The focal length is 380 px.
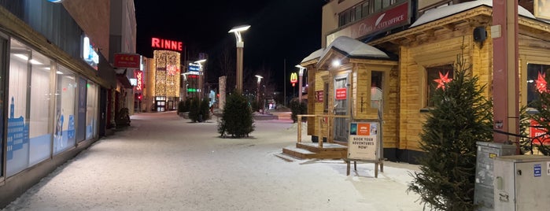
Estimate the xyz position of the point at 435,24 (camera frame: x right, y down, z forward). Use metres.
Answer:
(3.64, -1.85, 8.70)

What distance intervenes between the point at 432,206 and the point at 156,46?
76.0 m

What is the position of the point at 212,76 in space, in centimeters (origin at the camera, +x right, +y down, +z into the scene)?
(-1172, -535, 7144)

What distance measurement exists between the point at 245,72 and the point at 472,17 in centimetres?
6523

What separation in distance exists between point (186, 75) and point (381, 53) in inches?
1920

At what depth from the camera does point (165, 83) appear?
6969 centimetres

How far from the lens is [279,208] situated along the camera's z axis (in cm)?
548

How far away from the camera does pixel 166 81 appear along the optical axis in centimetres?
6981

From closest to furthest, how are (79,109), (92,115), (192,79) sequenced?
(79,109) < (92,115) < (192,79)

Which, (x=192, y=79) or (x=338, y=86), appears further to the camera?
(x=192, y=79)

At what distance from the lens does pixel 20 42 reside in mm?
5586

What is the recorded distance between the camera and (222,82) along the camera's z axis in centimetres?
3997

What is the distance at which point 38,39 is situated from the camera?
6098 mm

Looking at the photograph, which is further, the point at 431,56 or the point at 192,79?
the point at 192,79

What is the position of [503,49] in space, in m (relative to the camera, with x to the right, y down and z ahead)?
(2.43, -0.59, 4.08)

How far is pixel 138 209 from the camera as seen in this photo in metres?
5.28

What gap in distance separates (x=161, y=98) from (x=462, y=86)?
7256 centimetres

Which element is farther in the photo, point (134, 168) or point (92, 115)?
point (92, 115)

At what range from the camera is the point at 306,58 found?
48.0 feet

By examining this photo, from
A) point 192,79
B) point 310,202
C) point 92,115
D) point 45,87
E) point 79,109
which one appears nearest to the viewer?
point 310,202

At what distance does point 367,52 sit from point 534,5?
380 cm

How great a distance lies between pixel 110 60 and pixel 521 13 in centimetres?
2734

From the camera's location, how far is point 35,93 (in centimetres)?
696
